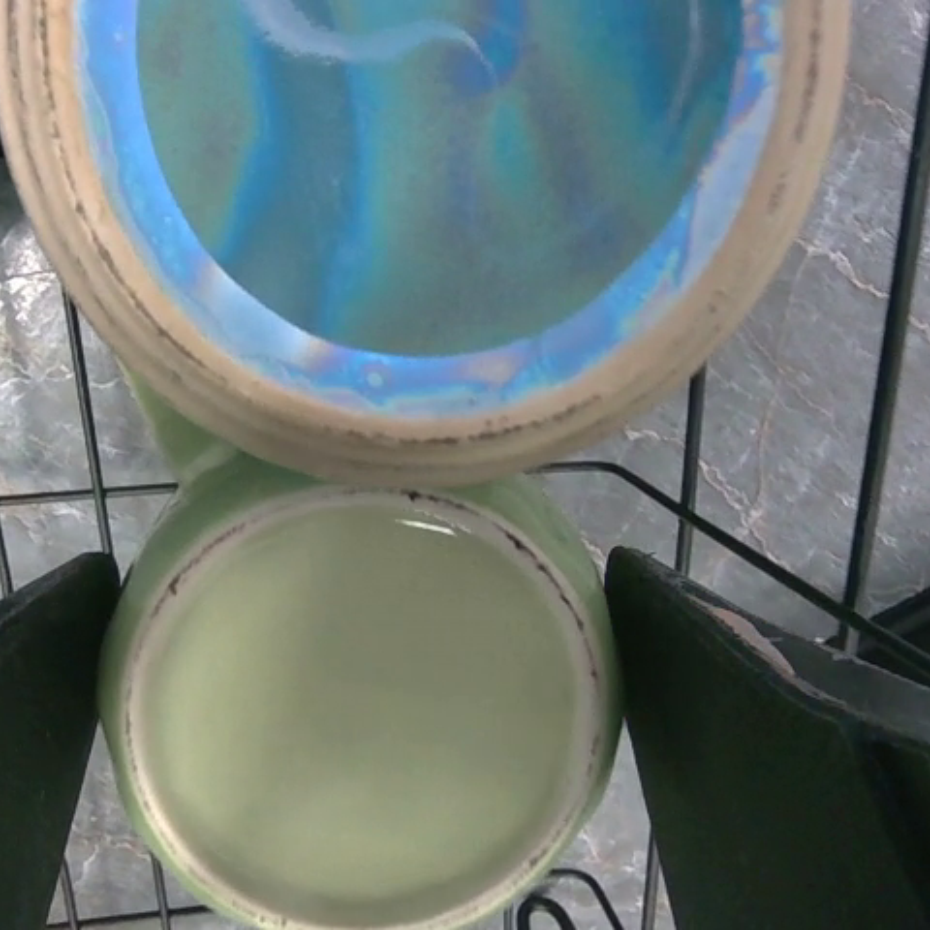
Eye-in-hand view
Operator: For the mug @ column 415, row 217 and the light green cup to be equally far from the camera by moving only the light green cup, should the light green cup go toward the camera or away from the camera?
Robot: Toward the camera.
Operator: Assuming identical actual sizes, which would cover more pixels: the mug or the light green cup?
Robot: The mug.
